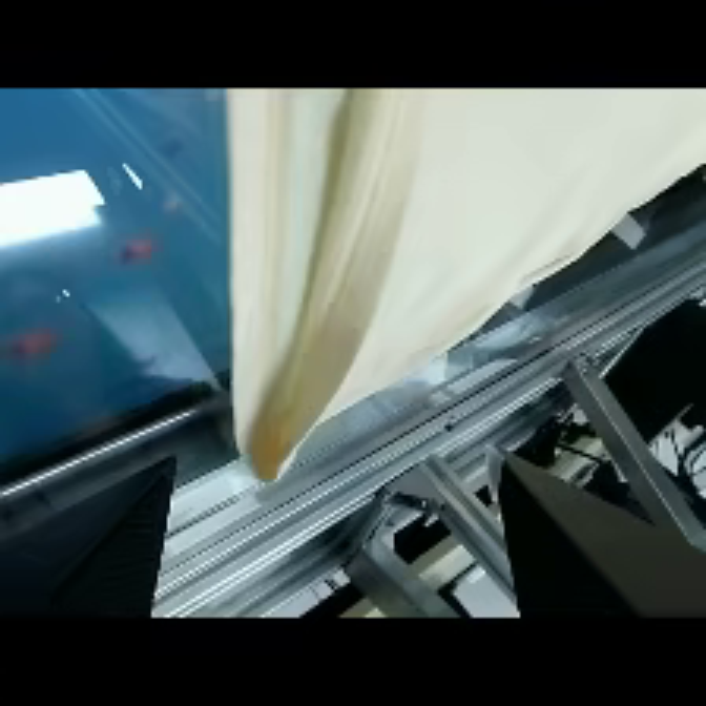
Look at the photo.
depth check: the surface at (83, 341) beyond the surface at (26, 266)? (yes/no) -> Yes.
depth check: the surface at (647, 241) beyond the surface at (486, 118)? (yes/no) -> Yes.
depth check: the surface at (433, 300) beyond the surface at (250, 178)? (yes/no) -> Yes.
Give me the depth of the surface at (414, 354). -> Roughly 383 millimeters.
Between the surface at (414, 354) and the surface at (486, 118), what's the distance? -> Roughly 126 millimeters.
